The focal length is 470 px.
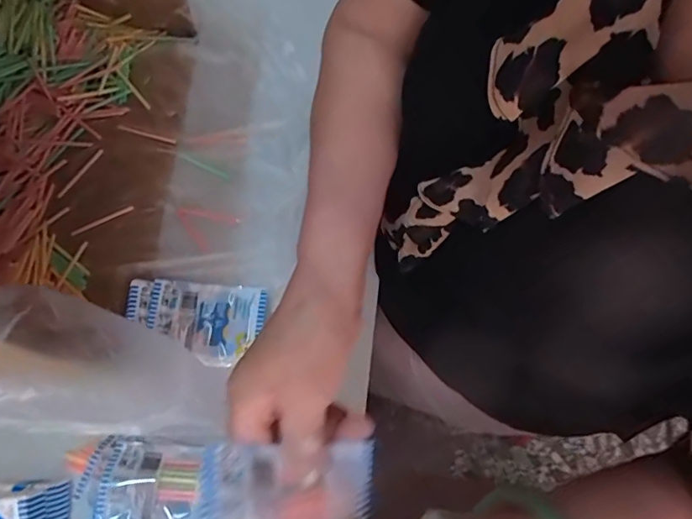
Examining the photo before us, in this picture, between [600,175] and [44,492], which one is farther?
[44,492]

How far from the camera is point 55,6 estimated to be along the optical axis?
18.25 inches

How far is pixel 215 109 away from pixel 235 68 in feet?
0.168

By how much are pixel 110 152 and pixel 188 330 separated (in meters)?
0.201

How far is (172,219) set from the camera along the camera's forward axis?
0.445 m

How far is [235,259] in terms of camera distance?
0.433 meters

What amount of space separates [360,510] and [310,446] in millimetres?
60

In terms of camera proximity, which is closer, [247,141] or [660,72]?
[660,72]

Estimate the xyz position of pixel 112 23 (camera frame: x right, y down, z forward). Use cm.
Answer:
(-24.9, -25.1, 48.0)

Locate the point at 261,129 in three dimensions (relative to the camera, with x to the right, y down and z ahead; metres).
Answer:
(-0.088, -0.134, 0.481)

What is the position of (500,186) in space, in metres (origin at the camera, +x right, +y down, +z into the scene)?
(0.081, -0.039, 0.260)

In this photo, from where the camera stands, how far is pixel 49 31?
45.0 centimetres

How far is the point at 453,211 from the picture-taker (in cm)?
30.4

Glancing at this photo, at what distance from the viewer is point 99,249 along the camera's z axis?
16.55 inches

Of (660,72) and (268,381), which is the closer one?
(660,72)

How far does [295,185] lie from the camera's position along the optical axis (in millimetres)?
460

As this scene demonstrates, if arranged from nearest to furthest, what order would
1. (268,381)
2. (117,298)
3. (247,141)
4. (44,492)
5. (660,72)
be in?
(660,72) < (268,381) < (44,492) < (117,298) < (247,141)

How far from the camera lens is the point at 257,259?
43.2 cm

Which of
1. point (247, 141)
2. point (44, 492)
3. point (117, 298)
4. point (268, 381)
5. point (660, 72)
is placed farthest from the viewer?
point (247, 141)

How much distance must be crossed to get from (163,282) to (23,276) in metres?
0.125

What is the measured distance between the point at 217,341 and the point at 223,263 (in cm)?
7.3

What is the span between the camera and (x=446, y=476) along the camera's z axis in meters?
1.002

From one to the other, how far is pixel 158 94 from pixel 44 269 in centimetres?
21.0
